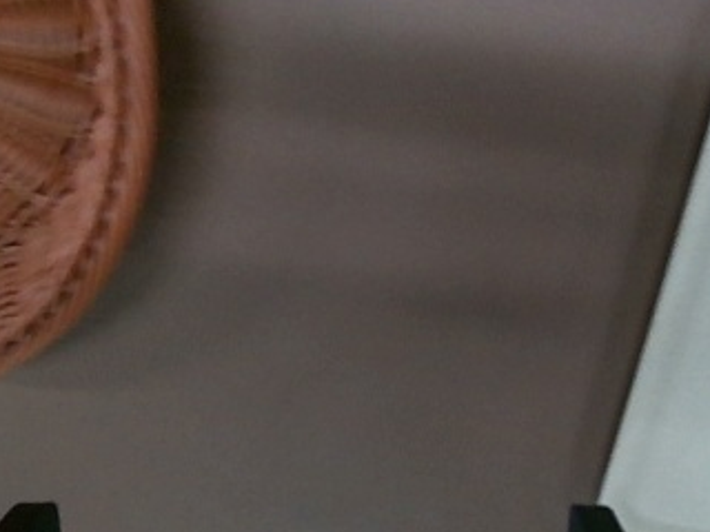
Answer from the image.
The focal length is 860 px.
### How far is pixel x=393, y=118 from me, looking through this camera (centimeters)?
Roughly 33.5 centimeters from the viewpoint.

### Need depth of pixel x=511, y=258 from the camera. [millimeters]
I'd say 351 millimeters.

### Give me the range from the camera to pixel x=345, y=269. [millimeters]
I'd estimate 364 millimeters.

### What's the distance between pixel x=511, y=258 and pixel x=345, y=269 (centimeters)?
It's about 7.0 centimeters.

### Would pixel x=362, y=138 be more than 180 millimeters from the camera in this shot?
yep

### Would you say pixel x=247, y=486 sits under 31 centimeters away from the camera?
nope

